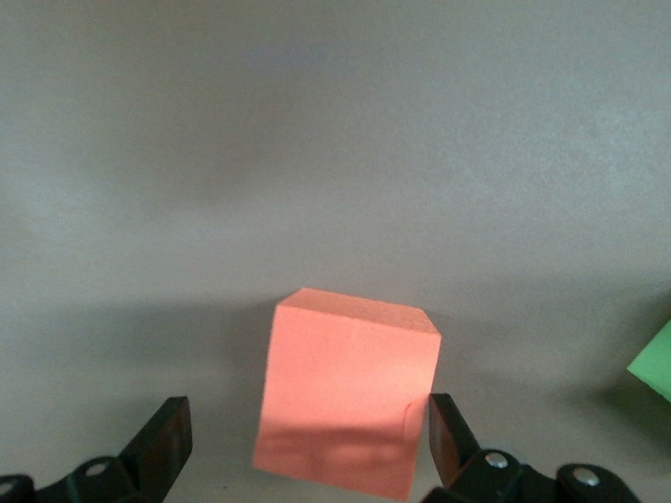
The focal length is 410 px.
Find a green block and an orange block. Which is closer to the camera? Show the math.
Green block: pixel (651, 366), depth: about 18.2 cm
Orange block: pixel (352, 361), depth: about 14.7 cm
Depths: 14.7 < 18.2
Closer: orange block
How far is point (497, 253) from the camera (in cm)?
19.1
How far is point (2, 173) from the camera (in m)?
0.21
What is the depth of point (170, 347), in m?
0.21
